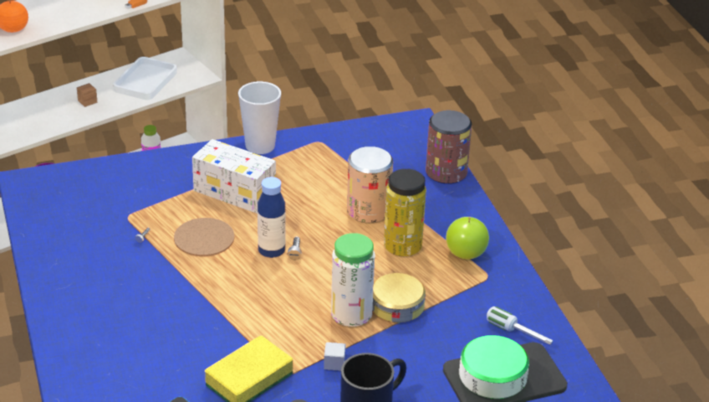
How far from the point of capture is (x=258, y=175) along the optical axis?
2391 millimetres

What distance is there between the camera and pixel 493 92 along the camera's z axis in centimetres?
389.2

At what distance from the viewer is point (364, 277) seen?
2.145 metres

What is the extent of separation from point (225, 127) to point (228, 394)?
1519 mm

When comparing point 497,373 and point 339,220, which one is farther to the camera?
point 339,220

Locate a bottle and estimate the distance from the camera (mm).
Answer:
[271,219], 2286 mm

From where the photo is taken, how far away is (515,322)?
2.200 meters

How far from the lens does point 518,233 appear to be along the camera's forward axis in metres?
3.396

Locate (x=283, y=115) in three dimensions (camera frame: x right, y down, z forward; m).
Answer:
(-0.185, -0.222, 3.769)

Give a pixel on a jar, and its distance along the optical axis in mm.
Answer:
[352, 280], 2141 mm

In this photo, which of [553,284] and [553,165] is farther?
[553,165]

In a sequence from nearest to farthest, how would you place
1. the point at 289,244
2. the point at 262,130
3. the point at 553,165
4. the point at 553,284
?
the point at 289,244 < the point at 262,130 < the point at 553,284 < the point at 553,165

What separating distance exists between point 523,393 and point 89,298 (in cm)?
77.3

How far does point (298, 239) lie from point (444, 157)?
309mm

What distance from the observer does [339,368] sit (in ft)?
6.957

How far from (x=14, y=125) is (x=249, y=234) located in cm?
105.9

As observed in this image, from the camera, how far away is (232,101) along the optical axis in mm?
3817

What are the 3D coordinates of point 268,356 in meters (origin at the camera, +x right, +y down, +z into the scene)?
(-0.125, 0.226, 2.099)

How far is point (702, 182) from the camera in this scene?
3585 mm
